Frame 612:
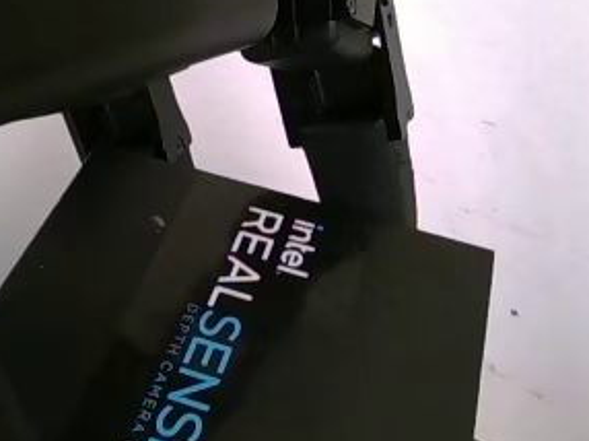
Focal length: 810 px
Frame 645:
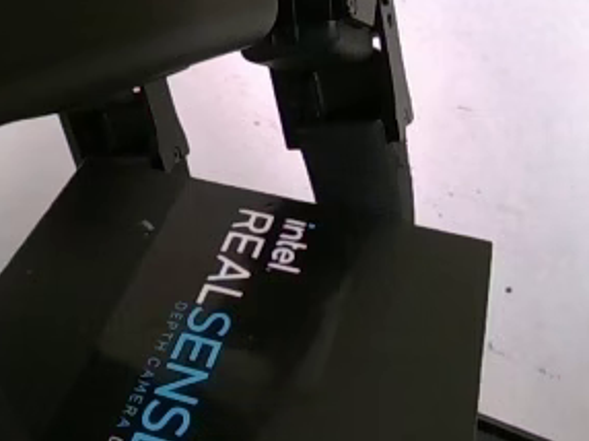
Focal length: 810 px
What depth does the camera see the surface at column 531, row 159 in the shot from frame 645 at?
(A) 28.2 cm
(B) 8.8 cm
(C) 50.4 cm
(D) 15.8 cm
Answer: A
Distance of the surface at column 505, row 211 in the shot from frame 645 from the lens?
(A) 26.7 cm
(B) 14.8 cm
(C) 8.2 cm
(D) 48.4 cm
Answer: A
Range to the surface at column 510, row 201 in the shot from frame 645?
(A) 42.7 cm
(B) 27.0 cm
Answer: B
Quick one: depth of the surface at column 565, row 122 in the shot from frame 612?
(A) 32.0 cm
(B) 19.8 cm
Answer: A
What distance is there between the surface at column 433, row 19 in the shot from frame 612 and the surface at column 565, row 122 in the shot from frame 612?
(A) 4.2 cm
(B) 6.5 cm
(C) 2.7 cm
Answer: B
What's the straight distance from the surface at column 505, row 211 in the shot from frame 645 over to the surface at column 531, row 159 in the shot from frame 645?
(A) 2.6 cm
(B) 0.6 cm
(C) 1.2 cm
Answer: A
